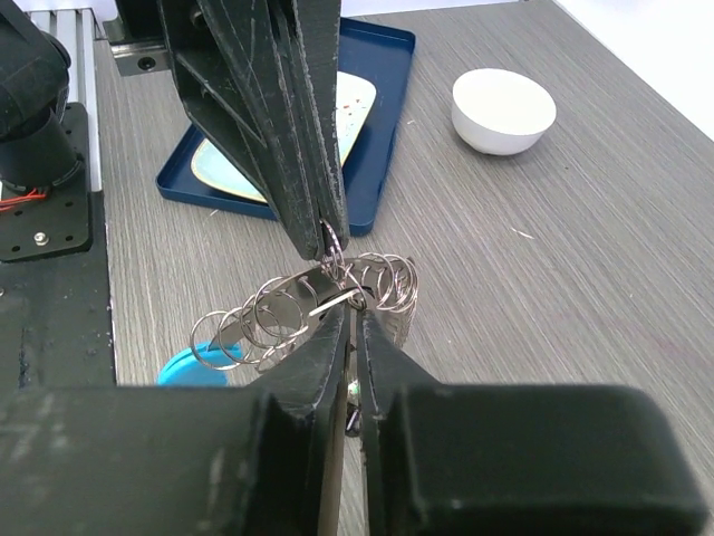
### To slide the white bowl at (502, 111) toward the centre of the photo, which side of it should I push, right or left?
Right

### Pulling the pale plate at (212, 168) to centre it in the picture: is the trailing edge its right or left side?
Left

